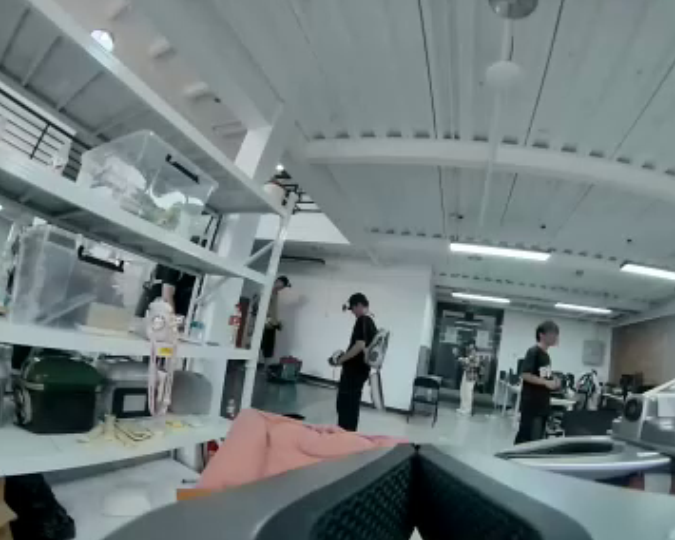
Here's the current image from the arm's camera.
How far does the camera sit from the point at <377, 126>?
[1] 50 feet [2] 14 feet [3] 8 feet [4] 27 feet
Answer:
[3] 8 feet
So how far away from us is the point at <327, 432> in this picture?
[1] 4 feet [2] 3 feet
Answer:
[2] 3 feet
In terms of distance to the camera, which is greater: the point at <212, 478> or the point at <529, 375>?
[1] the point at <212, 478> [2] the point at <529, 375>
Answer:
[2] the point at <529, 375>
What's the length of the vector from the point at <327, 432> to the point at <364, 225>?
[1] 12 feet [2] 8 feet
Answer:
[1] 12 feet
Give an estimate of the distance between the point at <377, 126> and the point at <529, 375>.
[1] 13 feet [2] 9 feet [3] 19 feet
Answer:
[2] 9 feet
What's the length of the vector from the point at <212, 478> to the point at <440, 175>?
[1] 36 feet [2] 9 feet [3] 18 feet
Answer:
[2] 9 feet
